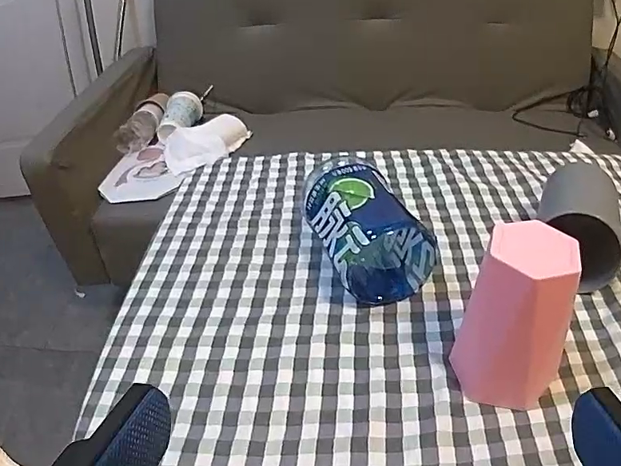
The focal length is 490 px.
Planning a pinch grasp: is the blue bottle at (381, 248) narrower than the 8 centimeters finger gap?
(a) Yes
(b) No
Answer: (a) Yes
What's the z-distance of the grey cup at (577, 202) from the camera?
(a) 15.7 centimeters
(b) 32.8 centimeters
(c) 68.6 centimeters
Answer: (b) 32.8 centimeters
Longest side of the blue bottle at (381, 248) — how long?
(a) 11.8 centimeters
(b) 19.2 centimeters
Answer: (a) 11.8 centimeters
Need to know the nearer one: the blue bottle at (381, 248) or the checked cloth at (324, 419).
(a) the checked cloth
(b) the blue bottle
Answer: (a) the checked cloth
